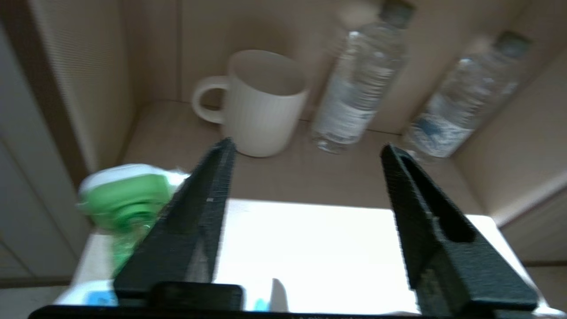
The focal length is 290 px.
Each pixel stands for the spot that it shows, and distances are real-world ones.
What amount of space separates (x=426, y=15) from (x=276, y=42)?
19.1cm

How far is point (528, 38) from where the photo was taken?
345 mm

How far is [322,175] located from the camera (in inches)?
15.18

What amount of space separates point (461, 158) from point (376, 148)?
145mm

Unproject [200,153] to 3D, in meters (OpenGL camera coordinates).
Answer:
(-0.106, 0.009, -0.356)

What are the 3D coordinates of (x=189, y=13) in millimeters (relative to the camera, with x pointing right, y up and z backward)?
(-110, 168, -325)

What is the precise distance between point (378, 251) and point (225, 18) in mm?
320

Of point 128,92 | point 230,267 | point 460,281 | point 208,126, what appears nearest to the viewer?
point 460,281

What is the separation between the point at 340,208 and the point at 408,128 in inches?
8.72

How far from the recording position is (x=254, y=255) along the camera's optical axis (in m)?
0.279

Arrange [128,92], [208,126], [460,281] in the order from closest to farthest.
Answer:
[460,281], [128,92], [208,126]

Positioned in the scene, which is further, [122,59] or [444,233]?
[122,59]

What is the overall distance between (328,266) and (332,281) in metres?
0.015

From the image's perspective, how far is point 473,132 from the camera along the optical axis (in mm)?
453

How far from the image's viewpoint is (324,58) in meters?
0.382

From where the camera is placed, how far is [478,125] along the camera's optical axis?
1.336ft

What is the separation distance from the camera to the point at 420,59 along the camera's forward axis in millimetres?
402

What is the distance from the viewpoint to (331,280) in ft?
0.923

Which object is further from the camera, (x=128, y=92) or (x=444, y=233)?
(x=128, y=92)

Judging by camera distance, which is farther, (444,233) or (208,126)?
(208,126)

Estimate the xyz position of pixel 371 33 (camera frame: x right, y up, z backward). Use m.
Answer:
(0.096, 0.141, -0.313)

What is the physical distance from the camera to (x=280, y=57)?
361 millimetres

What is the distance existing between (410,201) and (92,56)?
0.821ft
